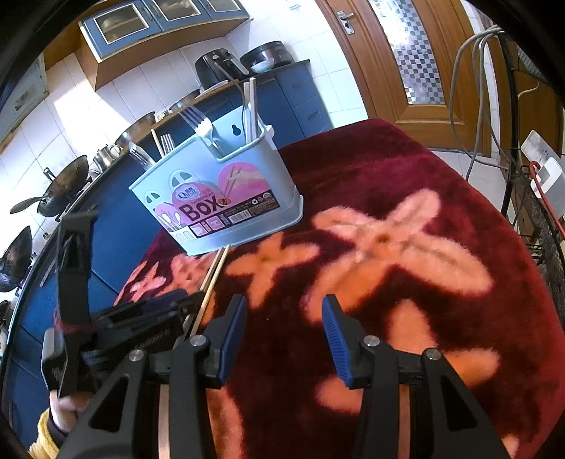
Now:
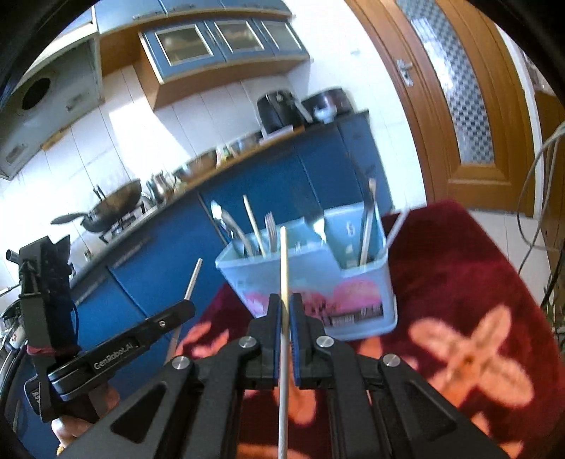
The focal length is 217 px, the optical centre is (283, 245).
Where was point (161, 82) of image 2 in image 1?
[100, 61]
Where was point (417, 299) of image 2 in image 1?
[325, 194]
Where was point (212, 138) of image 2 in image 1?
[154, 106]
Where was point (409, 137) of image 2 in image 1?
[353, 82]
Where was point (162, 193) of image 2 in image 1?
[109, 165]
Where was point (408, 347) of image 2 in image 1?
[311, 234]
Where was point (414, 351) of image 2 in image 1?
[317, 237]
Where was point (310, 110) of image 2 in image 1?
[248, 65]
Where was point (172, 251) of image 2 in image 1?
[118, 212]
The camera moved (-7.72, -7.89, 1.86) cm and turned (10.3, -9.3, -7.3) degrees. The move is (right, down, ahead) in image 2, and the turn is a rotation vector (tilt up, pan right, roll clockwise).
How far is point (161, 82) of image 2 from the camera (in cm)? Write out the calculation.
Match in image 1: (100, 61)
Lens distortion: too large to triangulate
Depth ≈ 65.5 cm
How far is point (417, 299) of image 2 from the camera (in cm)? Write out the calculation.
Match in image 1: (325, 194)
Lens distortion: too large to triangulate
Depth ≈ 24.1 cm
